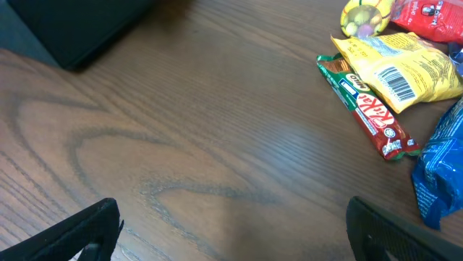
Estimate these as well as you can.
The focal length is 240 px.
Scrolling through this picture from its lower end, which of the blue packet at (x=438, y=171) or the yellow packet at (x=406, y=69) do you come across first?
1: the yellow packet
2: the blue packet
2
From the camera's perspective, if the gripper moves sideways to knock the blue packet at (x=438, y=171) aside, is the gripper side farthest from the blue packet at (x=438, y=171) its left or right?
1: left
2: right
1
